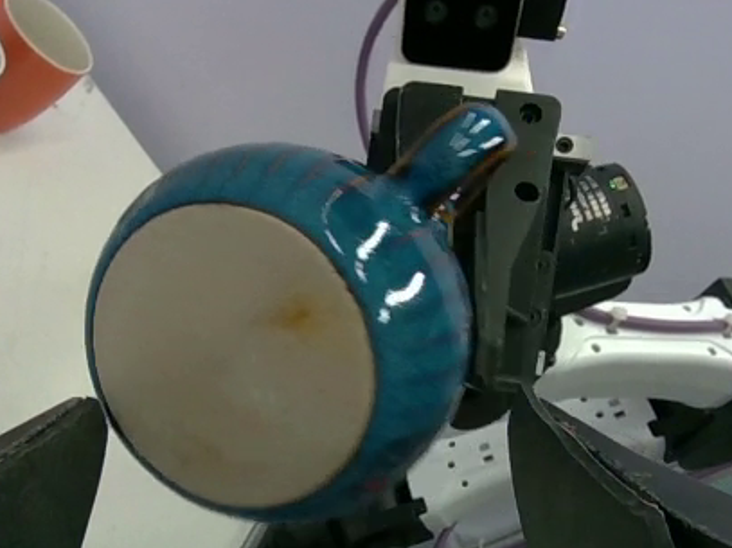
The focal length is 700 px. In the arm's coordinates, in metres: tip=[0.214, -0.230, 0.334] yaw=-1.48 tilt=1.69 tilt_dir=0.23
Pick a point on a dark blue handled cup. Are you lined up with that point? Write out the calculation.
Dark blue handled cup: at (279, 315)
Going straight down, the gripper lands: below the image
Error right in the image ≈ -0.025 m
Error up in the image ≈ 0.005 m
Image right, in the arm's axes = (cos(yaw), sin(yaw)) = (cos(-1.48), sin(-1.48)) = (0.091, -0.996)
Image up, in the arm's axes = (-sin(yaw), cos(yaw)) = (0.996, 0.091)
Move = error right · image right + error up · image up = -0.025 · (0.091, -0.996) + 0.005 · (0.996, 0.091) = (0.003, 0.025) m
Goal = tip + move = (0.214, -0.230) + (0.003, 0.025) = (0.217, -0.205) m
Distance to move = √(0.003² + 0.025²) = 0.025 m
Lined up (within 0.02 m)? 0.025 ≥ 0.02, so no
